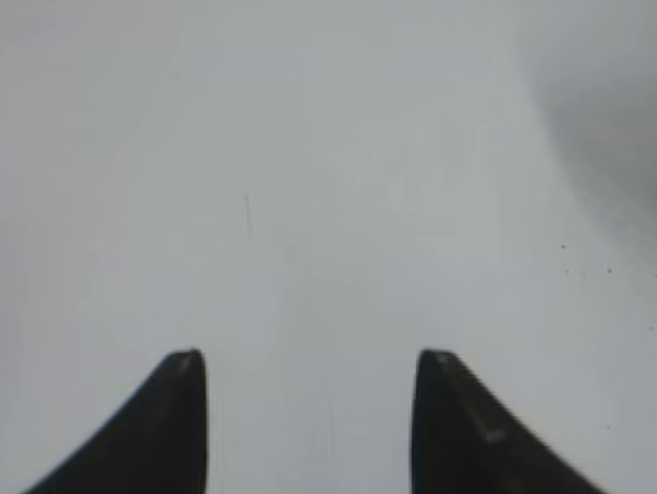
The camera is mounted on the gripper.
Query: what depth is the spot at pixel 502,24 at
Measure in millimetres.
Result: approx. 598 millimetres
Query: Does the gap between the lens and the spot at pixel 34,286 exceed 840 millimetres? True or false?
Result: false
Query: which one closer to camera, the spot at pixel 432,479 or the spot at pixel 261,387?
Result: the spot at pixel 432,479
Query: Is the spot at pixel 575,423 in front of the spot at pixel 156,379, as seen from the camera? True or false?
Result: false
